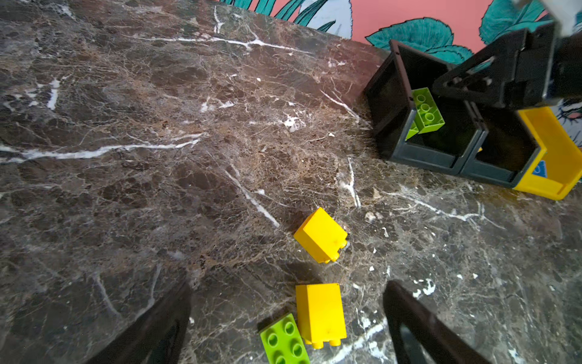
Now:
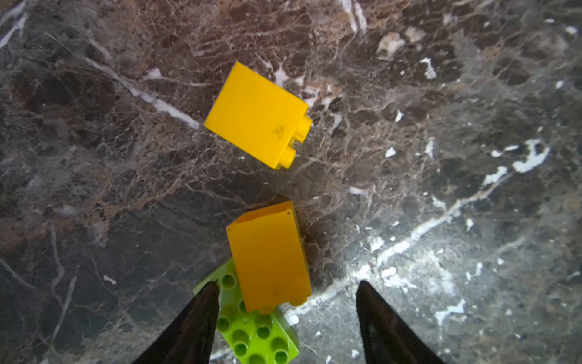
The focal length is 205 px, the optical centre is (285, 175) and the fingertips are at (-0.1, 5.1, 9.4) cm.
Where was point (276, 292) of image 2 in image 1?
[329, 331]
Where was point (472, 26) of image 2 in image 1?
[400, 220]
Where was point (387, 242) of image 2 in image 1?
[372, 323]
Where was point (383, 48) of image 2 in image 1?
[367, 217]
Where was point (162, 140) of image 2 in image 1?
[256, 227]
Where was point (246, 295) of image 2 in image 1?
[312, 331]
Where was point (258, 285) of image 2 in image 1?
[319, 325]
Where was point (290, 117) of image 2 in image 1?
[340, 237]
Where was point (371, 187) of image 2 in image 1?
[363, 286]
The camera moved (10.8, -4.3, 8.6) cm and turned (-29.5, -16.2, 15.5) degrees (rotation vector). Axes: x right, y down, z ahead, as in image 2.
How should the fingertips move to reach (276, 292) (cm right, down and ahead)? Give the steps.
In image 1: (329, 331)
Lens distortion: small
With the camera's turn undone = (329, 331) rotated by (29.5, 16.2, -15.5) degrees = (404, 190)
Shift in x = 404 − 276 = 128 px
Pixels from centre = 404 − 285 = 119 px
Depth = (focal length × move right − pixels from centre × move ahead) ÷ shift = (205 × 10.8 − 119 × 8.6) ÷ 128 = (2214 − 1023.4) ÷ 128 = 1190.6 ÷ 128 = 9.3 cm
Right of the camera ≈ -0.4 cm
Down from the camera ≈ 5.0 cm
From the fingertips = (right, down, depth) − fingertips = (-0.4, 5.0, 9.3) − (-0.1, 5.1, 9.4) = (-0.3, -0.1, -0.1) cm
If I closed now, would that point be between the fingertips? yes
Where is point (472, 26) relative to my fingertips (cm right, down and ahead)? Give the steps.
In image 1: (400, 220)
Lens distortion: small
With the camera's turn undone = (400, 220) rotated by (29.5, 16.2, -15.5) degrees = (501, 55)
Shift in x = 501 − 472 = 29 px
Pixels from centre = 501 − 285 = 216 px
Depth = (focal length × move right − pixels from centre × move ahead) ÷ shift = (205 × 10.8 − 216 × 8.6) ÷ 29 = (2214 − 1857.6) ÷ 29 = 356.4 ÷ 29 = 12.3 cm
Right of the camera ≈ 11.4 cm
Down from the camera ≈ -8.3 cm
From the fingertips = (right, down, depth) − fingertips = (11.4, -8.3, 12.3) − (-0.1, 5.1, 9.4) = (11.5, -13.4, 2.9) cm
If I closed now, would that point be between the fingertips? no
